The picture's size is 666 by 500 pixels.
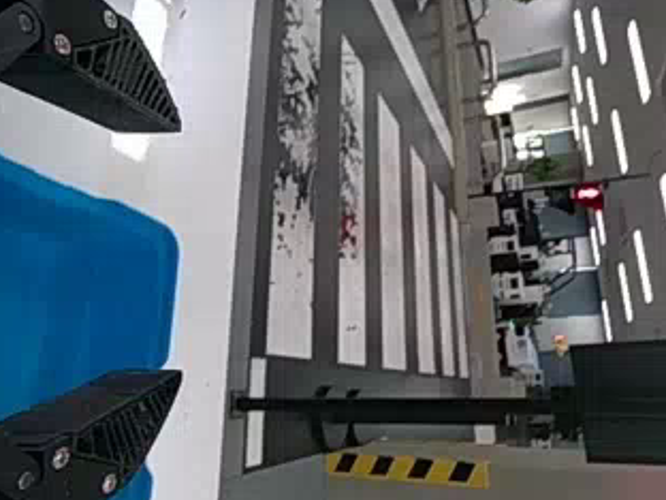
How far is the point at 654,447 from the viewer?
4.078 ft

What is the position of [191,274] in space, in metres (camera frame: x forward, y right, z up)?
(0.542, -0.165, -0.029)

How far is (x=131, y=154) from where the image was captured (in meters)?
0.480

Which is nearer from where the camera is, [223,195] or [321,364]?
[223,195]

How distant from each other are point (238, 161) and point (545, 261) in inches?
334.86

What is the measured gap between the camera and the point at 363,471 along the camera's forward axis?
2.239 meters

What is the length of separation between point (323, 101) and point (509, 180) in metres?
5.983

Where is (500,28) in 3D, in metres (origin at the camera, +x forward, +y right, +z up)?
(7.977, 2.930, 3.868)

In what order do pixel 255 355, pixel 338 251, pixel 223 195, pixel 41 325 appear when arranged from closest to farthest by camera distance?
pixel 41 325, pixel 223 195, pixel 255 355, pixel 338 251

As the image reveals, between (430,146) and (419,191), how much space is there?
0.994 meters

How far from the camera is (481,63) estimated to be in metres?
8.088

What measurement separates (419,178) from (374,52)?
4.908ft

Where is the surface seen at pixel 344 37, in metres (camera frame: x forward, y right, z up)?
(3.342, 0.086, 1.541)

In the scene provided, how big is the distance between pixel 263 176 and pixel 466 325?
16.573 ft

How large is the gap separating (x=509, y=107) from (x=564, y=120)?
0.940 meters

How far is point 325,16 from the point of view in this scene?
119.90 inches

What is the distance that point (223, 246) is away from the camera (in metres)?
0.600

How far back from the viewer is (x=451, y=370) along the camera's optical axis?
531.7 centimetres

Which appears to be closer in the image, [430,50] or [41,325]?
[41,325]

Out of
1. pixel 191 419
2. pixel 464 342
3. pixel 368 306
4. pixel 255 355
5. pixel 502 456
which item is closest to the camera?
pixel 191 419

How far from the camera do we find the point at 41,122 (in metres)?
0.396

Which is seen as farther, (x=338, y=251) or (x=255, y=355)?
(x=338, y=251)

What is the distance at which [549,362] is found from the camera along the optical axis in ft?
25.742
